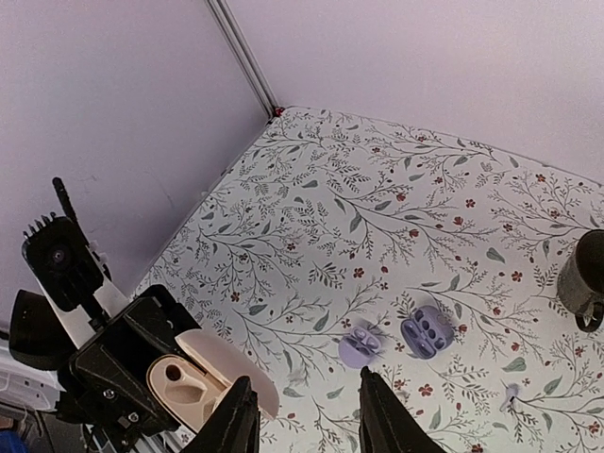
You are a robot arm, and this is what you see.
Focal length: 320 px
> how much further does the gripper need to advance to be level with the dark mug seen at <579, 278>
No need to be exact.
Roughly 0.15 meters.
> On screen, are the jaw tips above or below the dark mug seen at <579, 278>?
In the shot, the jaw tips are below the dark mug seen at <579, 278>.
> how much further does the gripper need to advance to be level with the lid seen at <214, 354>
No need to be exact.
Roughly 0.02 meters.
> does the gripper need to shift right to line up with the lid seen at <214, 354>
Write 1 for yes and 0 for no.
0
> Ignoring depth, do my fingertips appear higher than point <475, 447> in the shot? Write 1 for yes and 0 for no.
1.
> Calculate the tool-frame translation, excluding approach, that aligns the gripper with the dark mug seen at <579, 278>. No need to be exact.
The gripper should go 0.32 meters to the right and 0.08 meters down.
